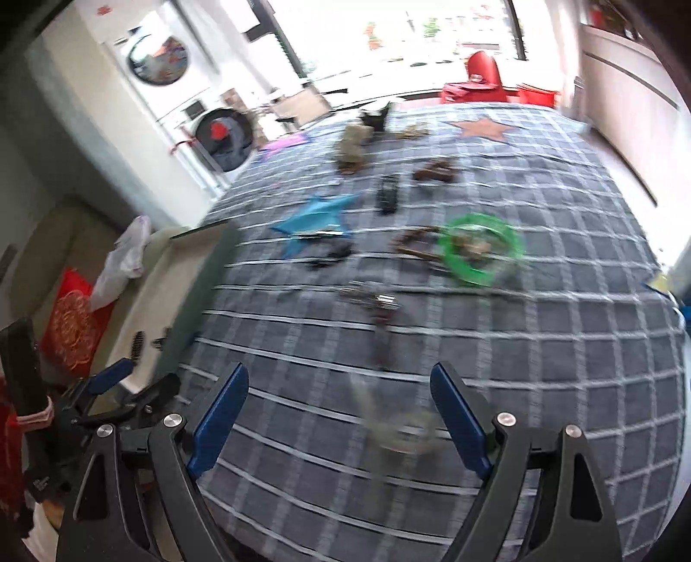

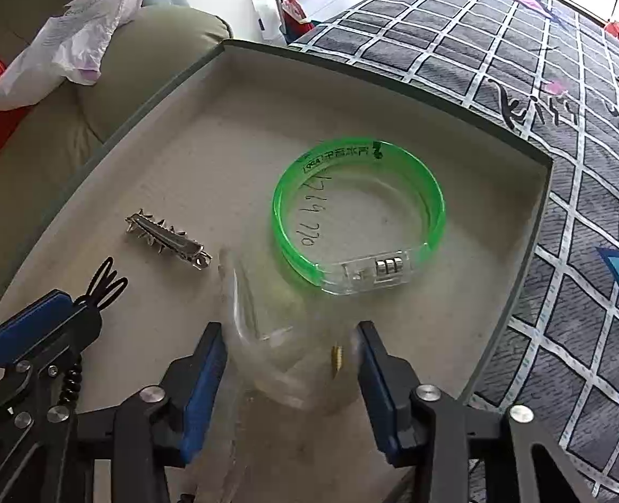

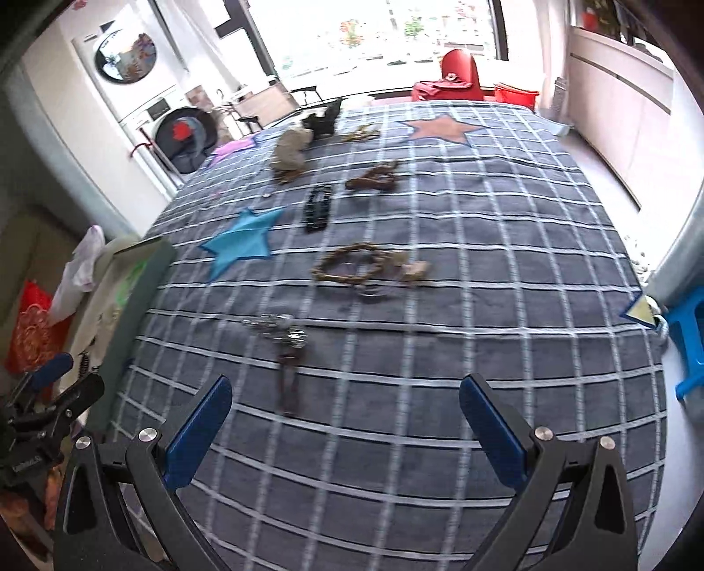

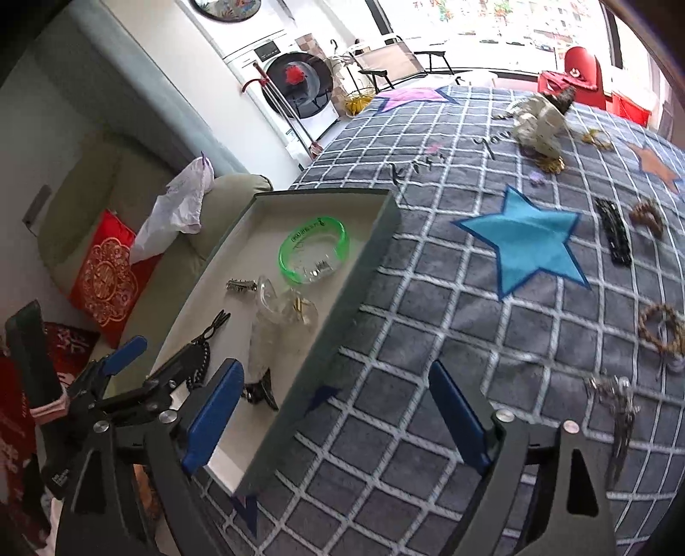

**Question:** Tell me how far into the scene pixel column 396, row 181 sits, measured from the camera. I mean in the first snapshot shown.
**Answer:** 12.7 inches

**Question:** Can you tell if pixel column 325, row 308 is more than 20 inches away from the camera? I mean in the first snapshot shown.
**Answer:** No

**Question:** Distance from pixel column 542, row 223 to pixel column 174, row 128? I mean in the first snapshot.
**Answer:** 73.3 inches

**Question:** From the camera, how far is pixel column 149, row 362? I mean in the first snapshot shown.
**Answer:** 12.5 inches

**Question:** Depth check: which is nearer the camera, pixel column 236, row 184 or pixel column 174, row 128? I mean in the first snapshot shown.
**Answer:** Pixel column 236, row 184

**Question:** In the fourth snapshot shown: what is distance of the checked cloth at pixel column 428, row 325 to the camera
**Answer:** 7.3 inches

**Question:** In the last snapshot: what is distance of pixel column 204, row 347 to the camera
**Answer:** 10.4 inches

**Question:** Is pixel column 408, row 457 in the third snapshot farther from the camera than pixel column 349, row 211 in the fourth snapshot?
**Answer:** No

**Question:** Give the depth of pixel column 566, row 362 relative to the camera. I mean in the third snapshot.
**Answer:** 5.5 inches

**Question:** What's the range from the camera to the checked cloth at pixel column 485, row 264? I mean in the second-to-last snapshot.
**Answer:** 7.8 inches

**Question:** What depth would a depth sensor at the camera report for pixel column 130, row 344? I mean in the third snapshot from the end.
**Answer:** 5.4 inches

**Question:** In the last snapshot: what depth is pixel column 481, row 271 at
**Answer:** 7.4 inches

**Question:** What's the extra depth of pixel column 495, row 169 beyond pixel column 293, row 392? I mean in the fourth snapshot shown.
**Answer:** 2.3 inches

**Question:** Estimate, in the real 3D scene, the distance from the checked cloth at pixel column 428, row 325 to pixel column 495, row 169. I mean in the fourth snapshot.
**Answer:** 7.8 inches

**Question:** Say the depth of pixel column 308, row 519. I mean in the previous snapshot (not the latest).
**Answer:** 5.2 inches

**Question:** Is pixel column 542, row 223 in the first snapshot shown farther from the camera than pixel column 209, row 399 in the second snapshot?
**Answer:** Yes

